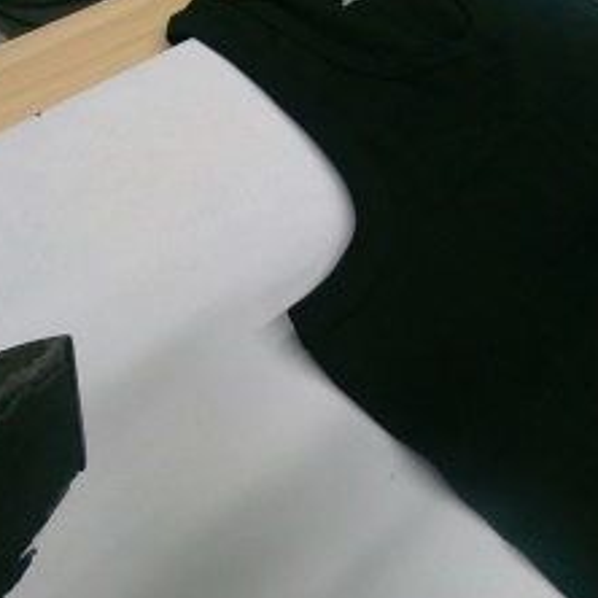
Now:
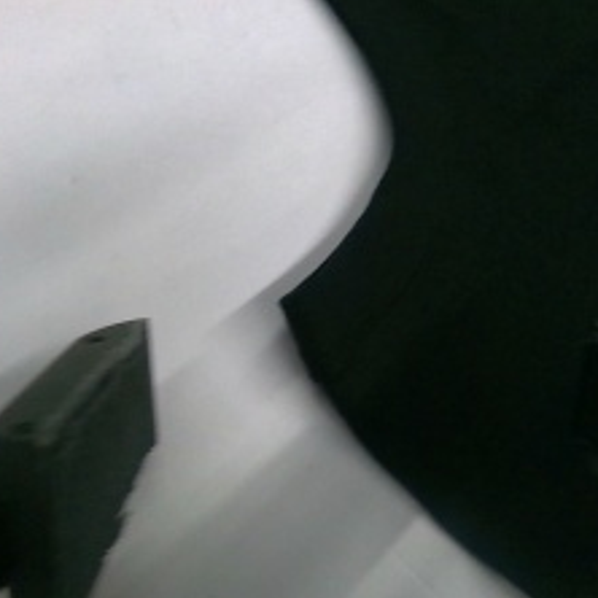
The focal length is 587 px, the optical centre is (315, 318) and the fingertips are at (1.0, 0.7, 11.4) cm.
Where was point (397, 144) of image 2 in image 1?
[358, 219]
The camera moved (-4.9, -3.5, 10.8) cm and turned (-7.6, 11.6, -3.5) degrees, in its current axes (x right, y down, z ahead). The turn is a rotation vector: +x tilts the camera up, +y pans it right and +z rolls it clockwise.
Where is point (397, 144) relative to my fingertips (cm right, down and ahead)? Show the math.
Same point in image 1: (358, 219)
Lens distortion: small
Without the rotation = (358, 219) rotated by (7.6, -11.6, 3.5) degrees = (247, 135)
Parallax in x = 247 - 397 = -150 px
Pixels from centre = 247 - 315 = -68 px
Depth = (focal length × move right - pixels from centre × move ahead) / parallax = (587 × (-4.9) - (-68) × 10.8) / (-150) = (-2876.3 - (-734.4)) / (-150) = -2141.9 / (-150) = 14.3 cm
Right of the camera = (x - centre x) × depth / focal length = (397 - 315) × 14.3 / 587 = 2.0 cm
Down from the camera = (y - centre y) × depth / focal length = (144 - 318) × 14.3 / 587 = -4.2 cm
Offset = (right, down, depth) - fingertips = (2.0, -4.2, 14.3) - (1.0, 0.7, 11.4) = (1.0, -4.9, 2.9) cm
Would closing now pinch that exact spot? no
